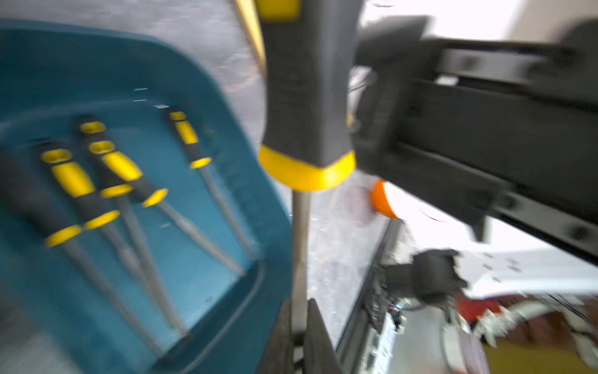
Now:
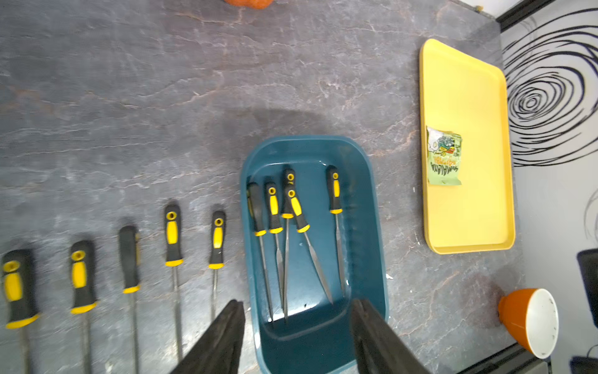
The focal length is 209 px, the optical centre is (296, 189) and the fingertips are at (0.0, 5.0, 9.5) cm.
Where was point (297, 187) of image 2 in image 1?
[116, 138]
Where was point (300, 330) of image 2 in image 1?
[215, 334]
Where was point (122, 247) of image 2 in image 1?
out of view
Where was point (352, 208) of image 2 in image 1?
[219, 151]
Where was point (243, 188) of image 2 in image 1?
out of view
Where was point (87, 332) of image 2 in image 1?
out of view
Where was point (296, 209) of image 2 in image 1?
[126, 170]
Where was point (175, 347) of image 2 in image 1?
out of view
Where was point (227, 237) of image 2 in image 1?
out of view
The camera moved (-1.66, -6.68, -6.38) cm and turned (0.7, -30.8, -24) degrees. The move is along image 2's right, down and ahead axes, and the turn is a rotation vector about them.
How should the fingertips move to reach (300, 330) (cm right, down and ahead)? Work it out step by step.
Same point in image 1: (215, 334)
Lens distortion: small, but non-square pixels can throw off triangulation
Depth by eye ≈ 27.4 cm
Right of the camera ≈ 0.4 cm
Down from the camera ≈ 17.4 cm
From the fingertips = (right, down, depth) − fingertips = (0.4, 17.4, 27.4) − (0.0, 5.0, 9.5) = (0.4, 12.4, 17.9) cm
Between the fingers? no
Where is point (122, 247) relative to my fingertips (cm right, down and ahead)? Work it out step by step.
Same point in image 1: out of view, so can't triangulate
Depth by eye ≈ 20.6 cm
Right of the camera ≈ -17.2 cm
Down from the camera ≈ 5.4 cm
From the fingertips = (right, down, depth) − fingertips = (-17.2, 5.4, 20.6) − (0.0, 5.0, 9.5) = (-17.2, 0.4, 11.1) cm
Between the fingers? no
